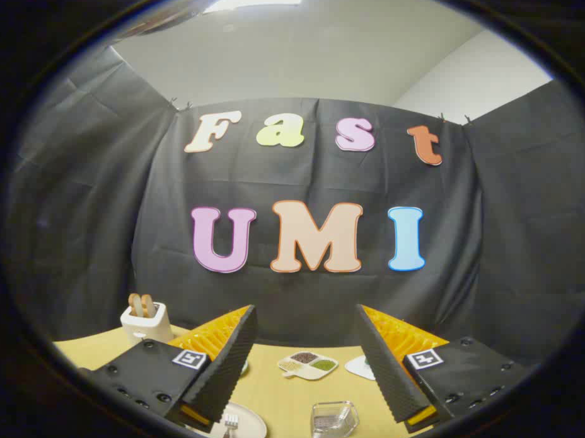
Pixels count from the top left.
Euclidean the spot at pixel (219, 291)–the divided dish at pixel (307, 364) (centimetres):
49.1
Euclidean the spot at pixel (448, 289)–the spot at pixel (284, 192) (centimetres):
88.9
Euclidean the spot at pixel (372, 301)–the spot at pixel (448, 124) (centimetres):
126.5
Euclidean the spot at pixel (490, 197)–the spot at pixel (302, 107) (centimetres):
119.0
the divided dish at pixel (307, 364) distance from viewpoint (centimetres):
50.6
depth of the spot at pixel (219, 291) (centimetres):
78.8
